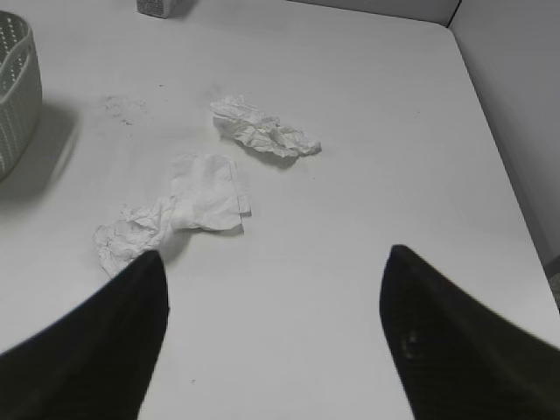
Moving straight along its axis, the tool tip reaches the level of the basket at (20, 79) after 26.7 cm.
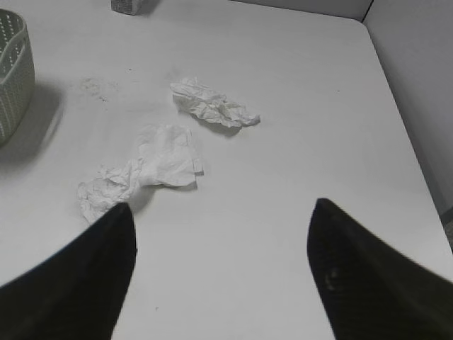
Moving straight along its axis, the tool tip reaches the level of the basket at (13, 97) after 25.4 cm.
